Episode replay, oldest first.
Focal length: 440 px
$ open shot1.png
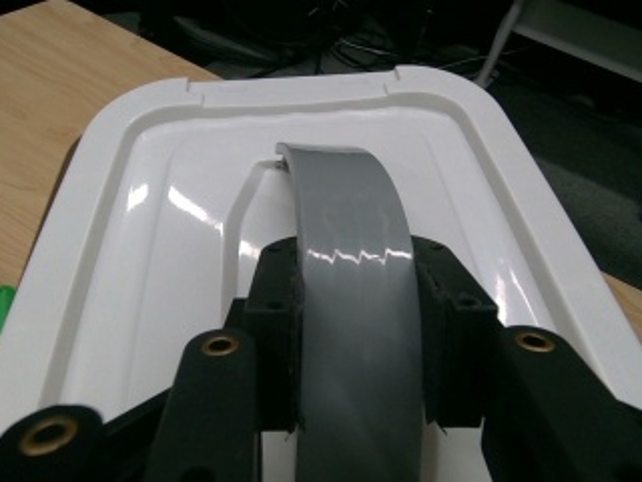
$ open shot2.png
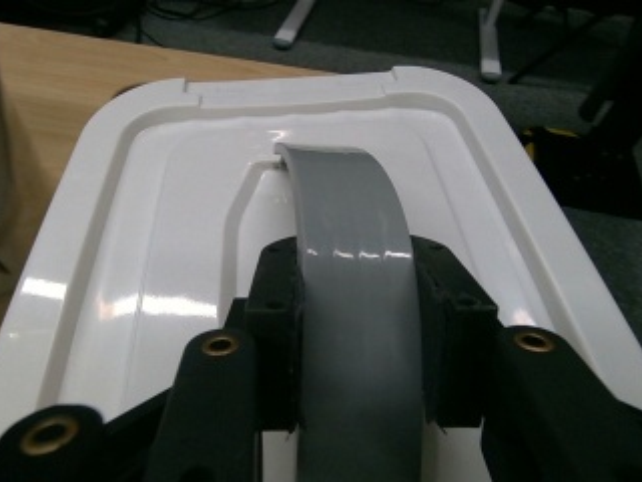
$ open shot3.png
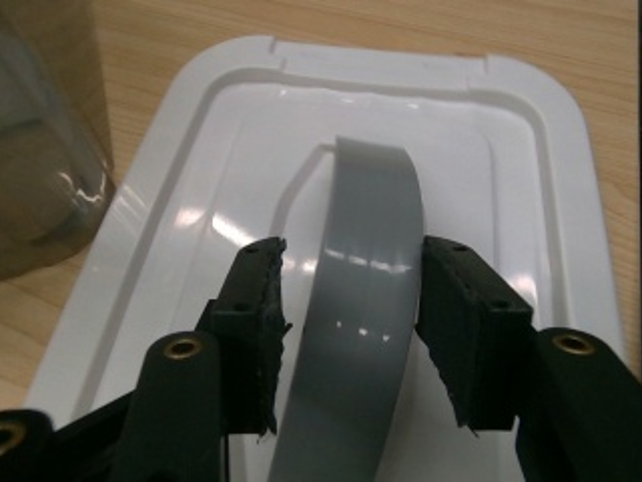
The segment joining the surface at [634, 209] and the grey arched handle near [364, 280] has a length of 13.3 cm.
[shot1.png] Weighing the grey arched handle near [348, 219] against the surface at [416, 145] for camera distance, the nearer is the grey arched handle near [348, 219].
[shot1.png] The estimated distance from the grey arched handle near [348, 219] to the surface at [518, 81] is 213.6 cm.
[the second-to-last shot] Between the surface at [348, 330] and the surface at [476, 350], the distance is 2.6 cm.
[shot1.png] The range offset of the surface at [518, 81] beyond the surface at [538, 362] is 186.2 cm.
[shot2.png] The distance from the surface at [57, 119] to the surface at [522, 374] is 41.0 cm.
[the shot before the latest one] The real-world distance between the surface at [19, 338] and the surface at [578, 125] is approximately 166.5 cm.
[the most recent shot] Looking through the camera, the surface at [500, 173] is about 17.3 cm away.
